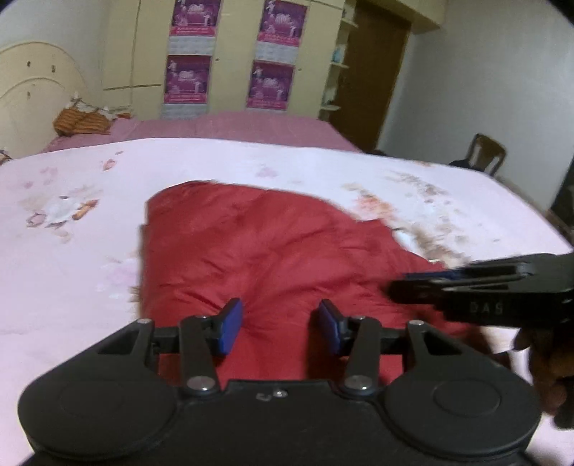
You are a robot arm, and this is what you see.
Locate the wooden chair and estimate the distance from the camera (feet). (487,154), 5.6ft
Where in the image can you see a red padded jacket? (269,243)
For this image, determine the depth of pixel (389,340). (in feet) 0.3
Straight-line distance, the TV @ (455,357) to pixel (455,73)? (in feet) Not found
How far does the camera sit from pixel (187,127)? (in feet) 4.6
